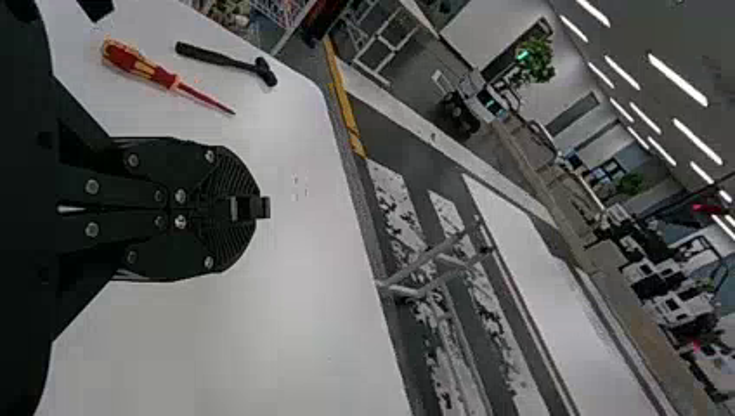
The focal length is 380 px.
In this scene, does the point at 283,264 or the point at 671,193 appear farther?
the point at 671,193

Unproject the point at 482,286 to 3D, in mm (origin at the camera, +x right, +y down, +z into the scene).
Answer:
(813, 600, 2798)

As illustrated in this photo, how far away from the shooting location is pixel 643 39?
5537 millimetres

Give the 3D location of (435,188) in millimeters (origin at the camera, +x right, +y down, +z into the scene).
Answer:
(546, -159, 3296)

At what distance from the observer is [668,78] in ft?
19.067

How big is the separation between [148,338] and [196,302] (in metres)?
0.062

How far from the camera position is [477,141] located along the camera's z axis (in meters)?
5.782

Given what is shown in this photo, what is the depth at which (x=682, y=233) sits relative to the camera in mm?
9018

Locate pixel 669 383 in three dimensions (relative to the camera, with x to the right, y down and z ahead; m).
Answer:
(4.087, 2.452, 5.148)

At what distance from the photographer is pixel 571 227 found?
6225 millimetres

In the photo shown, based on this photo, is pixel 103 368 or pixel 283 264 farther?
pixel 283 264

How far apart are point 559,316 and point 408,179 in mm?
1847

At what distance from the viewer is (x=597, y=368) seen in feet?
3.988

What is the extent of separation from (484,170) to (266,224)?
472.1cm

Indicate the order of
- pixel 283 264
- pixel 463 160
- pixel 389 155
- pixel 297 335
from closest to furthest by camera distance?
pixel 297 335 → pixel 283 264 → pixel 389 155 → pixel 463 160

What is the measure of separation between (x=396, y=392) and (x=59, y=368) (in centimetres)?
39.6

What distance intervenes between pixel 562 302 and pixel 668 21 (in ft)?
16.372

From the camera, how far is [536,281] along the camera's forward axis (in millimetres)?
1305

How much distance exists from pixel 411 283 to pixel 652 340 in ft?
17.531

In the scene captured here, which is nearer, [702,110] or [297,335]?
[297,335]

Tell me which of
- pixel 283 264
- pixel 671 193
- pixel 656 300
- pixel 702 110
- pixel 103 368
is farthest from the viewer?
pixel 671 193

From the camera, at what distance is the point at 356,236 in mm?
700

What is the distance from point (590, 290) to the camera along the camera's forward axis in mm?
5245
